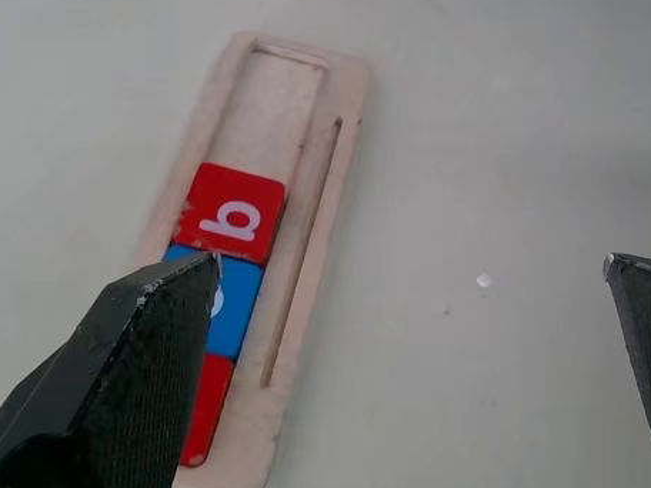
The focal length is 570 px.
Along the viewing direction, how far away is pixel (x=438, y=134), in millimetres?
~221 millimetres

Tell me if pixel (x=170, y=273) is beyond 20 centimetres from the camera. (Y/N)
N

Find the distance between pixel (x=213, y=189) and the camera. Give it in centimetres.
~19.4 centimetres

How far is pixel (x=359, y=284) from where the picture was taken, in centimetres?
~19.2 centimetres

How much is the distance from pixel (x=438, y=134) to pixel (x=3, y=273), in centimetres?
~16.1 centimetres

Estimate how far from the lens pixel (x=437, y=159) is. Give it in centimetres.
~21.6 centimetres

